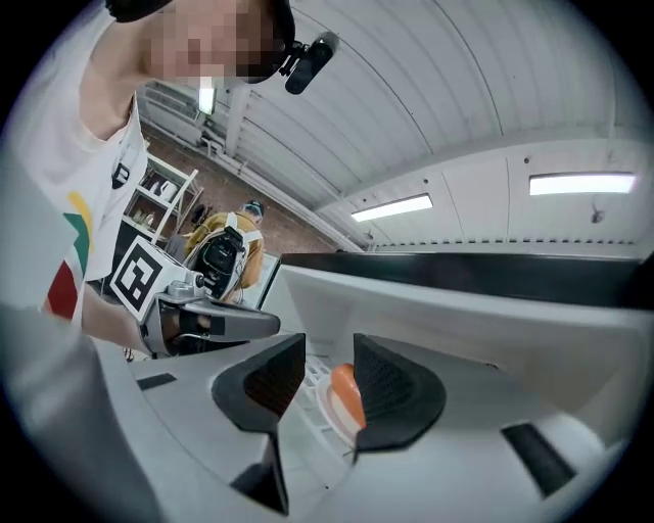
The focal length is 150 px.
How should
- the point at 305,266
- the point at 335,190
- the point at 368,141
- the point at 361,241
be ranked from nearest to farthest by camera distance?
the point at 305,266 < the point at 368,141 < the point at 335,190 < the point at 361,241

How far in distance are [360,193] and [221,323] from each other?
7.408 feet

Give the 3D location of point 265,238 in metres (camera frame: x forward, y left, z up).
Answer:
(2.785, 1.188, 0.384)

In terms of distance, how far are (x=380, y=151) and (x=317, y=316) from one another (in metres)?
1.937

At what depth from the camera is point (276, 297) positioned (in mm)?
263

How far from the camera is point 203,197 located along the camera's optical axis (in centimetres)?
209.9

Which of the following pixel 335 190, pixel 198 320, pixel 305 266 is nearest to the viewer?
pixel 198 320

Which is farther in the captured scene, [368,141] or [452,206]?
[452,206]

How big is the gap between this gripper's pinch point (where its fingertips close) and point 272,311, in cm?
18.3

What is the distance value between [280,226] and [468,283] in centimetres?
312.7

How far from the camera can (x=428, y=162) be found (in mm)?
1255

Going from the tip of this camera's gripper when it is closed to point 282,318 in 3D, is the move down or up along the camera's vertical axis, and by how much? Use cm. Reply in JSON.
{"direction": "down", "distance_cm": 5.6}

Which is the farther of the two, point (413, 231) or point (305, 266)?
point (413, 231)

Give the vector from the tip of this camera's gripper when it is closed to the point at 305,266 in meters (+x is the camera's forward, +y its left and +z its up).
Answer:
(0.102, 0.025, 0.043)

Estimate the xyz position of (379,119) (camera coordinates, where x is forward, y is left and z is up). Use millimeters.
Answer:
(1172, -506, 1379)

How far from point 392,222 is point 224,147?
3233 millimetres

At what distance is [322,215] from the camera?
3316 millimetres

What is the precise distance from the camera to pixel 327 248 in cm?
358.7

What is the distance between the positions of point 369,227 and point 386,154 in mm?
1762

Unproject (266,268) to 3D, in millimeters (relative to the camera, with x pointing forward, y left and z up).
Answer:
(1874, 783, -118)

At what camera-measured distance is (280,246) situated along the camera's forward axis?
9.712 ft

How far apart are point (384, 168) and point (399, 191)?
0.430 m

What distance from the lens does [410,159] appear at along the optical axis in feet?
4.786

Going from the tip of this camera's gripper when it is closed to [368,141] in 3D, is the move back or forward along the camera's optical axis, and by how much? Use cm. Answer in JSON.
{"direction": "forward", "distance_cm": 135.9}

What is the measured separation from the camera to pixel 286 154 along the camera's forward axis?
196.9 cm

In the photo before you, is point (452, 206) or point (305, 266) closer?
point (305, 266)

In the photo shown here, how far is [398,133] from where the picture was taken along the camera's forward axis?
4.062 ft
